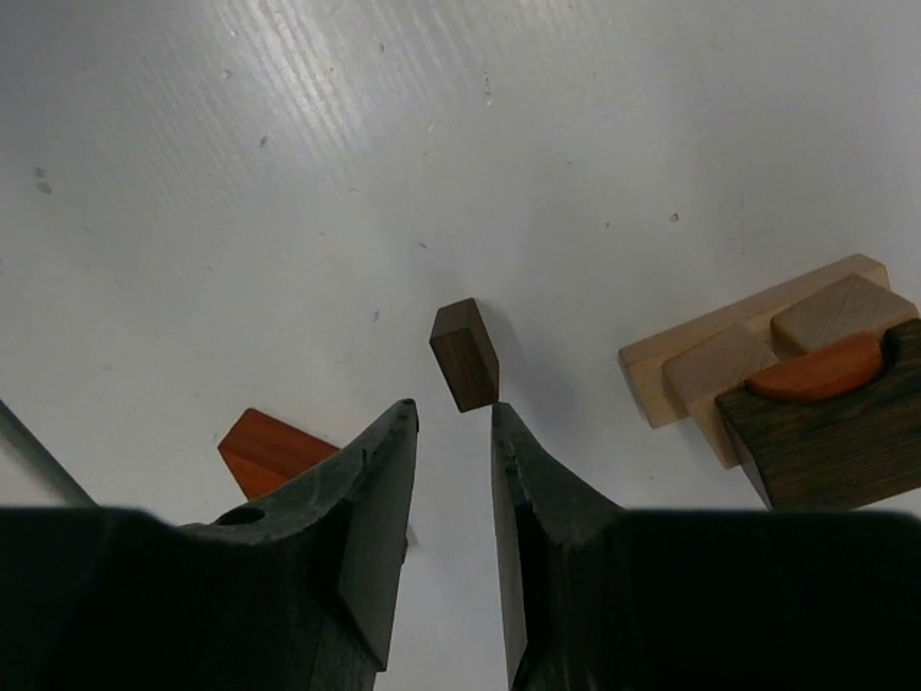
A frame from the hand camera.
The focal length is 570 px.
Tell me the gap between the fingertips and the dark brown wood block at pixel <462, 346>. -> Estimated at 0.041 m.
